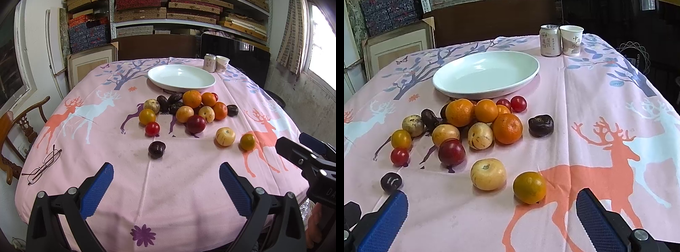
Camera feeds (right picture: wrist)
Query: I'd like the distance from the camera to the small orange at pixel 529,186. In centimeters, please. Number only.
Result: 22.3
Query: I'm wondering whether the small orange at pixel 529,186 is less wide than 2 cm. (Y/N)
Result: N
